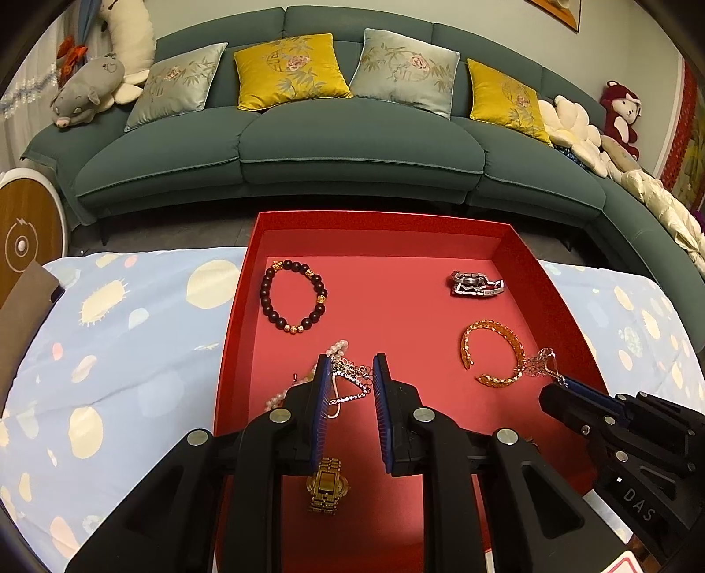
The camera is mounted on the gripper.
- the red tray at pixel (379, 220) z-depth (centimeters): 22.4
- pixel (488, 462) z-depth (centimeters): 6.3
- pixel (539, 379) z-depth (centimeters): 17.8
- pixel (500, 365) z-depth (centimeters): 18.6
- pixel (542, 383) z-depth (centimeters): 17.5
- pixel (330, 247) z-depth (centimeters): 23.8
